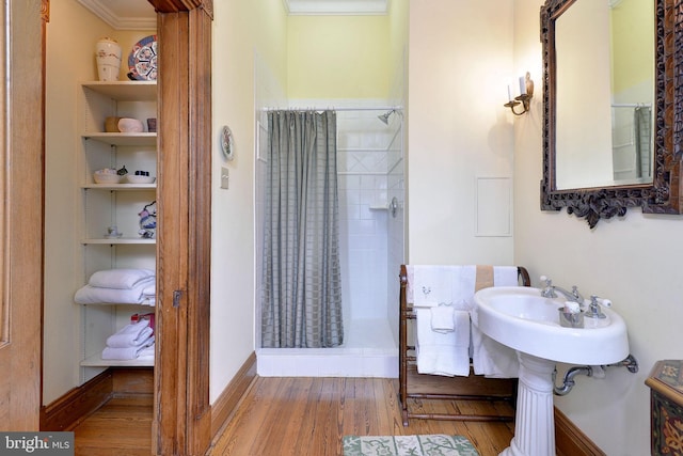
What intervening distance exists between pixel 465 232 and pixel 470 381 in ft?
2.94

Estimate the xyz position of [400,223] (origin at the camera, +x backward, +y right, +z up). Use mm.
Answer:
(-2387, 444, 32)

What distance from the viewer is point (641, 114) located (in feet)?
3.68

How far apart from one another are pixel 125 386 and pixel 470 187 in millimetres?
2511

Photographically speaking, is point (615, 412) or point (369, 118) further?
point (369, 118)

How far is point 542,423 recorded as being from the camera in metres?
1.29

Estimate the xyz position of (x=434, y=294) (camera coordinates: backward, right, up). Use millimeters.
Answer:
(-1817, 533, -378)

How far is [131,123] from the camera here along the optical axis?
6.03 ft

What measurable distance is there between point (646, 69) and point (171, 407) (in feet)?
7.35

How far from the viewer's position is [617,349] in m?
1.04

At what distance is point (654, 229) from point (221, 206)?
1.78m

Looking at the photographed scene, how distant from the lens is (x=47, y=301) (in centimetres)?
163

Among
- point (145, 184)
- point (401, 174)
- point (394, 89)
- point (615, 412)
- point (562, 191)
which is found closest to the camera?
point (615, 412)

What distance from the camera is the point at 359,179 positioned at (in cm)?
316

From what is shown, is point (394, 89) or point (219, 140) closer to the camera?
point (219, 140)

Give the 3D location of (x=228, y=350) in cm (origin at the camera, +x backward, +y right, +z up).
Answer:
(-179, -63, -69)

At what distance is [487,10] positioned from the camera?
1977 mm

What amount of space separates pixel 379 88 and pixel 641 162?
2542mm

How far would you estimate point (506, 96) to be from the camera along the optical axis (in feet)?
6.49

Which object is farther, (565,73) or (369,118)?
(369,118)

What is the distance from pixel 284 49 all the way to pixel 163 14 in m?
1.94

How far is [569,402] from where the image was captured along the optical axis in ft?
4.89

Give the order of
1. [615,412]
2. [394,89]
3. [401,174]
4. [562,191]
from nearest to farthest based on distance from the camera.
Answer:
[615,412] < [562,191] < [401,174] < [394,89]
